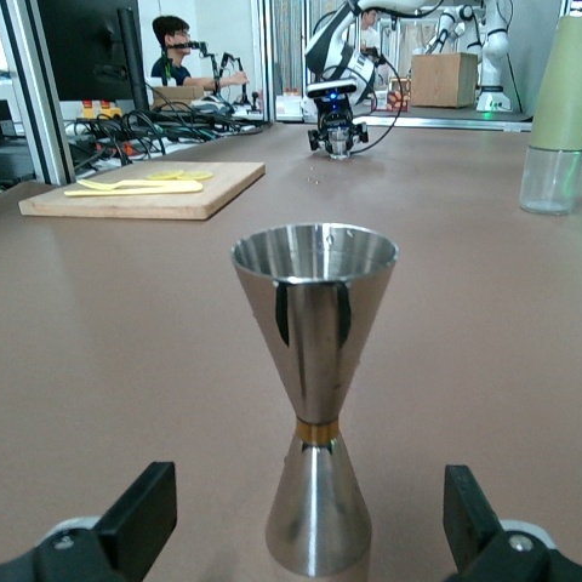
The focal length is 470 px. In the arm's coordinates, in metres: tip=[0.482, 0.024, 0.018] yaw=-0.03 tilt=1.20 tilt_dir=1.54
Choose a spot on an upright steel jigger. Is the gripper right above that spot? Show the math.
Upright steel jigger: at (315, 401)
Where the gripper would land: (312, 473)
Error right in the picture: about 0.003 m
Error up in the picture: about -0.008 m (as if seen from straight overhead; perspective puts the point's pixel above the landing spot)
Picture right, in the arm's axes = (cos(yaw), sin(yaw)) = (cos(-0.03), sin(-0.03)) = (1.000, -0.030)
Picture up, in the arm's axes = (-sin(yaw), cos(yaw)) = (0.030, 1.000)
Move = error right * picture right + error up * picture up = 0.003 * (1.000, -0.030) + (-0.008) * (0.030, 1.000) = (0.003, -0.008) m
New position = tip + move = (0.482, 0.024) + (0.003, -0.008) = (0.485, 0.016) m
Distance to move = sqrt(0.003^2 + (-0.008)^2) = 0.009 m
Lined up (within 0.02 m)? 0.009 < 0.02, so yes
